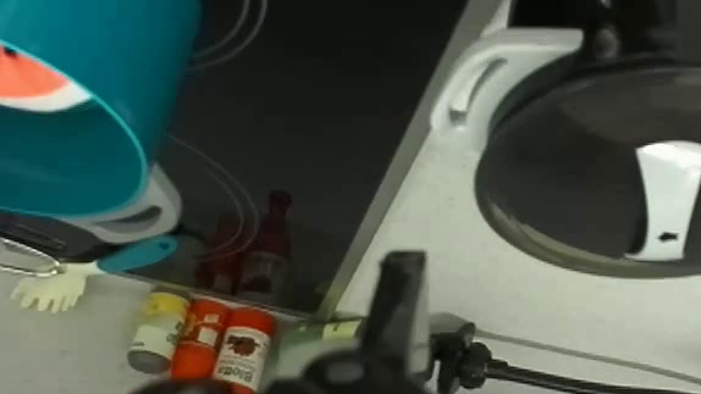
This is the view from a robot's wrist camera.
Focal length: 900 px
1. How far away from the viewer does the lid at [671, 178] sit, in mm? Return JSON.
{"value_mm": 237}
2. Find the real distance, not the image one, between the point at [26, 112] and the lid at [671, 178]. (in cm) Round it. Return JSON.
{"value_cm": 24}
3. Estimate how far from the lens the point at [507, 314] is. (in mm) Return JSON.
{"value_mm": 591}
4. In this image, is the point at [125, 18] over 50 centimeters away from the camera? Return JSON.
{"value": false}
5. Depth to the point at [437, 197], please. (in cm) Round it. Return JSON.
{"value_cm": 47}
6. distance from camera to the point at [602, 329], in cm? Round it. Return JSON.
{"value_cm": 59}
